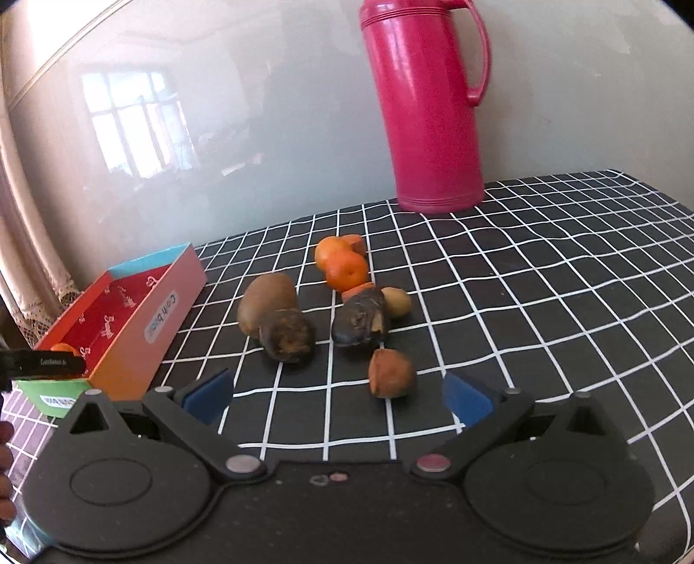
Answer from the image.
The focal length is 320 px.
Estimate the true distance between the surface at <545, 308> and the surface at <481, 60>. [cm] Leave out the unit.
42.2
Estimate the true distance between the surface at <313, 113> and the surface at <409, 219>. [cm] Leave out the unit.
22.9
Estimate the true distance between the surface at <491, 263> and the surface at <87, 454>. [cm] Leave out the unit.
32.1
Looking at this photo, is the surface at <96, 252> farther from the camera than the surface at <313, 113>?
Yes.
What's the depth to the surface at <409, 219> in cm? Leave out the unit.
40.8
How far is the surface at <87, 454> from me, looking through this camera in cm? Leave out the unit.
4.7
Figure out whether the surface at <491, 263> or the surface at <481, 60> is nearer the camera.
surface at <491, 263>
